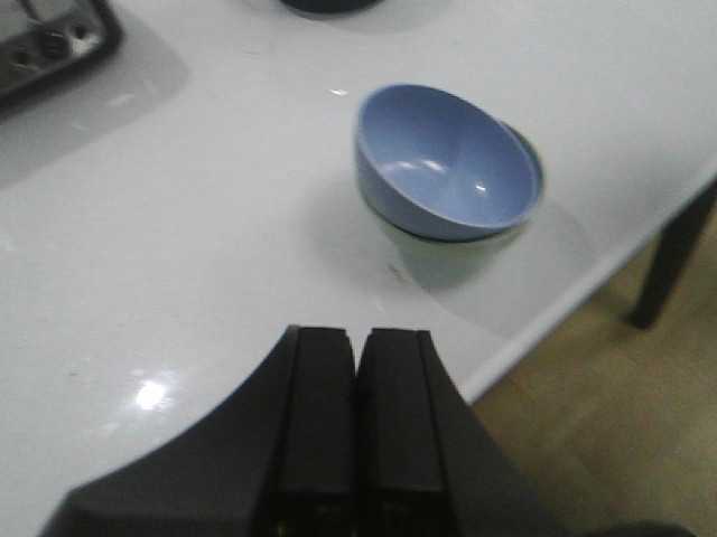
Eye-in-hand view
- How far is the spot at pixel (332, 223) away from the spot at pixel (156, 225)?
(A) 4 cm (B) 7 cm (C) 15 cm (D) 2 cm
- C
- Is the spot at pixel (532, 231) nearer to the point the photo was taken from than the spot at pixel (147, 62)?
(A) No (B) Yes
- B
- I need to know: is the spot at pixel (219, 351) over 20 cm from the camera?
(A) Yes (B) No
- A
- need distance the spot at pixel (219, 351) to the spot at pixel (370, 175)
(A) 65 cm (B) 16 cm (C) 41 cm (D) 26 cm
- B
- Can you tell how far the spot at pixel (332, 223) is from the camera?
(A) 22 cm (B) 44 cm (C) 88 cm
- B
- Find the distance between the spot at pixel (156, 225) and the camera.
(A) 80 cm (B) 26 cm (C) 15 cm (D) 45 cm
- D
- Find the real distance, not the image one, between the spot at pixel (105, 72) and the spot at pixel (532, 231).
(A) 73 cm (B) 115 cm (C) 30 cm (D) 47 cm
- D
